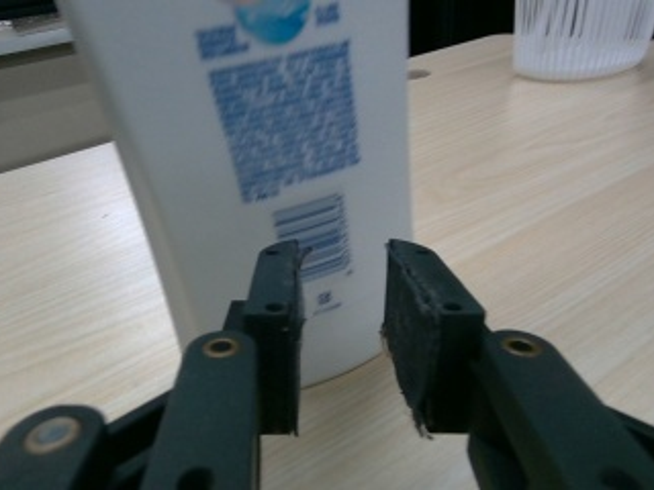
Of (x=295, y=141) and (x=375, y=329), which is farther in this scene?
(x=375, y=329)

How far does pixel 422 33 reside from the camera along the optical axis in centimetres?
148.9

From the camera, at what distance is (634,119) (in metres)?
0.36

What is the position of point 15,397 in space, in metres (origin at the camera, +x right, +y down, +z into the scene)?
(-0.135, 0.066, 0.185)

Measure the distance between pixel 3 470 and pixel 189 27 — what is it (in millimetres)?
96

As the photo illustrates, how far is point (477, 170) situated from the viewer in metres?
0.32

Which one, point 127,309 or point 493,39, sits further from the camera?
point 493,39

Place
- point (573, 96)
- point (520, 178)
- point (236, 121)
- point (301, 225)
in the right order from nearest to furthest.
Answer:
point (236, 121) < point (301, 225) < point (520, 178) < point (573, 96)

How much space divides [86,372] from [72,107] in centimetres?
146.4

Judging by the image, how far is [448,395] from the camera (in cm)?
8.0

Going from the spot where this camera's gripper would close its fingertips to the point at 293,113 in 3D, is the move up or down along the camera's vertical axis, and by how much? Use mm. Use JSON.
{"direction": "up", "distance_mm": 45}

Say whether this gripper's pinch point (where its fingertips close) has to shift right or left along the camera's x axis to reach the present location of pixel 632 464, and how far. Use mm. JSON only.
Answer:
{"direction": "right", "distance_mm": 29}

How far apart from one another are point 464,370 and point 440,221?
0.641ft

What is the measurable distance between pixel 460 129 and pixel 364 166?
0.27 metres

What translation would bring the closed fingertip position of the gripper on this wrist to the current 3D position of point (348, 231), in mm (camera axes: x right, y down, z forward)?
(2, -12, 40)

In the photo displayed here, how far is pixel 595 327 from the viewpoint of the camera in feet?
0.60

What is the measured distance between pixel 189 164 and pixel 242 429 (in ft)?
0.28

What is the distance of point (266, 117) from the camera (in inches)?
4.86

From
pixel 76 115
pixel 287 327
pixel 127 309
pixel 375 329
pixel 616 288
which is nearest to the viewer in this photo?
pixel 287 327

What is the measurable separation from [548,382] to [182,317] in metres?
0.12

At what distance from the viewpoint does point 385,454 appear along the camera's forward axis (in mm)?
148

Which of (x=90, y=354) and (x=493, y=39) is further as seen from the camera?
(x=493, y=39)

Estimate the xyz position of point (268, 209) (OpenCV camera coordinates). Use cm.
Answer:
(-1.8, -1.1, 13.6)

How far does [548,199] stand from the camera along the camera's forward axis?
10.80 inches

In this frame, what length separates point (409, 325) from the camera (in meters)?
0.09

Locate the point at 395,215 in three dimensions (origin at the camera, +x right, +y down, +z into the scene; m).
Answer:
(0.024, -0.011, 0.162)

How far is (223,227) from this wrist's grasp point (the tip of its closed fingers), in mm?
43
